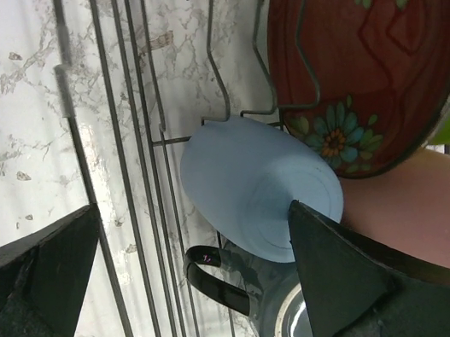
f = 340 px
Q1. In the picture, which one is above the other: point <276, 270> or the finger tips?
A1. The finger tips

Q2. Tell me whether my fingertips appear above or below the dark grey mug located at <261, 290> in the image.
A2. Above

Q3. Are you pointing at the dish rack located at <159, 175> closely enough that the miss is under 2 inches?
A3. No

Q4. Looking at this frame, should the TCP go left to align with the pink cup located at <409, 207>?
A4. No

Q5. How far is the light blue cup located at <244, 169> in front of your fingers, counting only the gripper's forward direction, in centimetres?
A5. 1.9 centimetres

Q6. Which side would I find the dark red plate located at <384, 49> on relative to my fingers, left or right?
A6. Right

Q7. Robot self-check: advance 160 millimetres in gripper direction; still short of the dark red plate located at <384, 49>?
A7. No

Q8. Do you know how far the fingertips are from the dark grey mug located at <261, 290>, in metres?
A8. 0.076 metres

